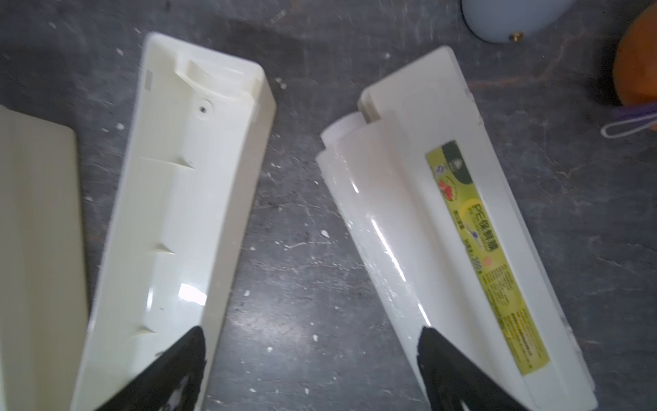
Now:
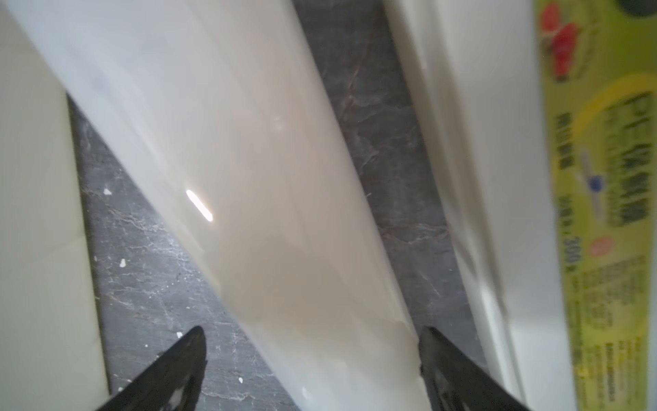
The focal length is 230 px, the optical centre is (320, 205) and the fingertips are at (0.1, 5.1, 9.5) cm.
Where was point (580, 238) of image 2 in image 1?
[478, 257]
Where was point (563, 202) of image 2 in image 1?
[466, 242]
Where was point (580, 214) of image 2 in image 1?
[474, 247]
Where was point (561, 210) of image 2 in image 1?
[466, 245]
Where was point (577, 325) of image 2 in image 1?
[493, 303]
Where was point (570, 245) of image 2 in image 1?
[475, 260]
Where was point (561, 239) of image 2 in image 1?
[471, 258]
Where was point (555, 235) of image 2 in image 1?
[468, 256]
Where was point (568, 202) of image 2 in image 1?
[468, 242]
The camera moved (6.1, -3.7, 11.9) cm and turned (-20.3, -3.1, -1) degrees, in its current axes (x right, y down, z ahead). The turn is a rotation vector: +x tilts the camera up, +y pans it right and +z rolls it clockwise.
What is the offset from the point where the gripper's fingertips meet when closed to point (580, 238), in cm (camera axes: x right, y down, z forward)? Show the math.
Same point in image 1: (478, 257)
Lens distortion: small
With the camera's turn undone = (478, 257) rotated by (20.3, 3.1, 1) degrees = (494, 178)
Parallax in x = 494 - 580 = -86 px
Pixels from centre = 494 - 320 = 174 px
Depth = (focal length * move right - pixels from centre * move ahead) / parallax = (230 * 6.1 - 174 * 11.9) / (-86) = (1403 - 2070.6) / (-86) = -667.6 / (-86) = 7.8 cm
Right of the camera = (x - centre x) * depth / focal length = (580 - 320) * 7.8 / 230 = 8.8 cm
Down from the camera = (y - centre y) * depth / focal length = (238 - 205) * 7.8 / 230 = 1.1 cm
From the fingertips = (right, down, depth) - fingertips = (8.8, 1.1, 7.8) - (0.1, 5.1, 9.5) = (8.7, -4.0, -1.7) cm
Is that point where the fingertips would close? no
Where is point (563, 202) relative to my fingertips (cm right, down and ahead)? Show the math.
Same point in image 1: (466, 242)
Lens distortion: small
With the camera's turn undone = (466, 242) rotated by (20.3, 3.1, 1) degrees = (485, 162)
Parallax in x = 485 - 563 = -78 px
Pixels from centre = 485 - 320 = 165 px
Depth = (focal length * move right - pixels from centre * move ahead) / parallax = (230 * 6.1 - 165 * 11.9) / (-78) = (1403 - 1963.5) / (-78) = -560.5 / (-78) = 7.2 cm
Right of the camera = (x - centre x) * depth / focal length = (563 - 320) * 7.2 / 230 = 7.6 cm
Down from the camera = (y - centre y) * depth / focal length = (202 - 205) * 7.2 / 230 = -0.1 cm
From the fingertips = (right, down, depth) - fingertips = (7.6, -0.1, 7.2) - (0.1, 5.1, 9.5) = (7.5, -5.2, -2.3) cm
Is that point where the fingertips would close? no
